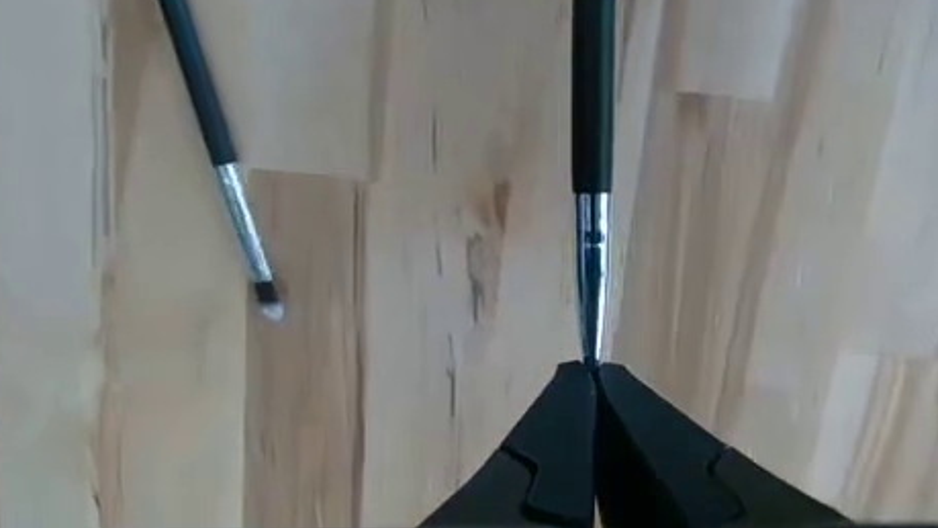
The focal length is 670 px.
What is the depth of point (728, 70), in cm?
22.7
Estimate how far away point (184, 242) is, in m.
0.227
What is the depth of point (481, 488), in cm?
6.5
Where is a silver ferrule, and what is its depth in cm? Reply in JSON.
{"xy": [227, 172], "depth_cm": 22.1}
